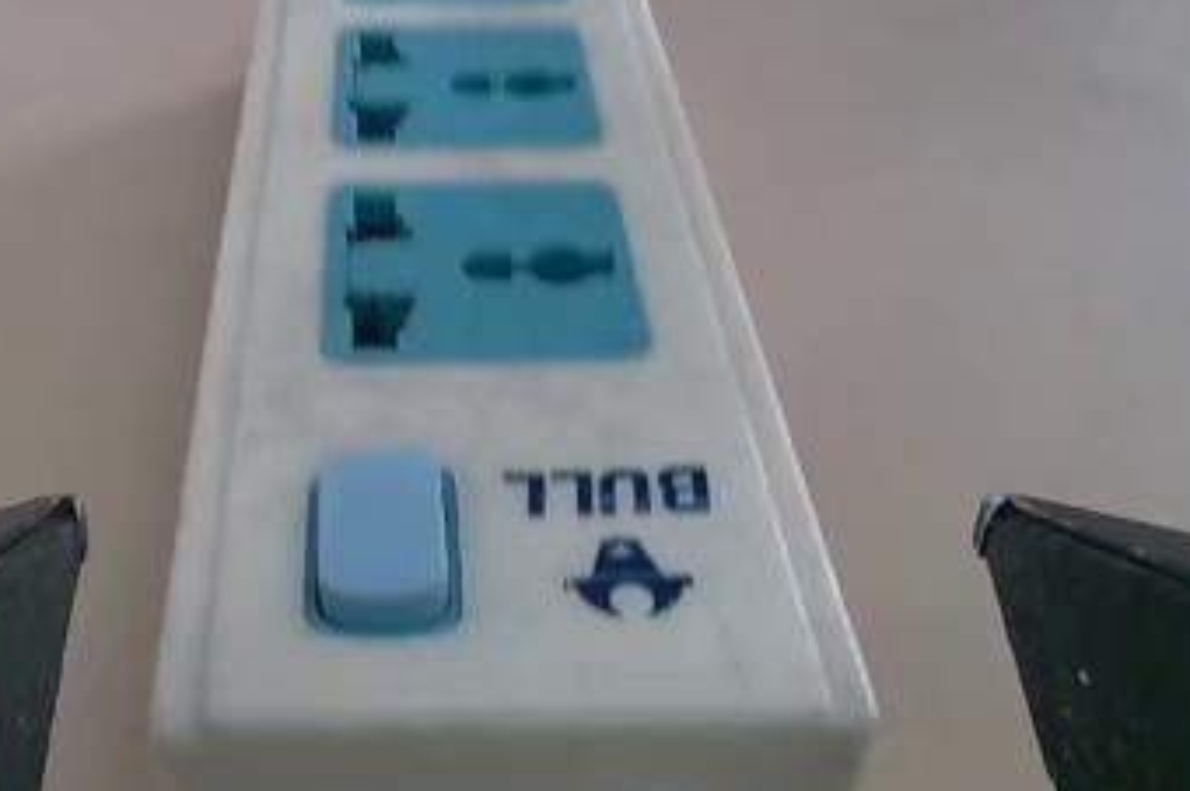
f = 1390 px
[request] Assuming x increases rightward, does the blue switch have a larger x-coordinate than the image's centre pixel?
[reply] No
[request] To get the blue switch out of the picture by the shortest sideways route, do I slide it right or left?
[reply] Left
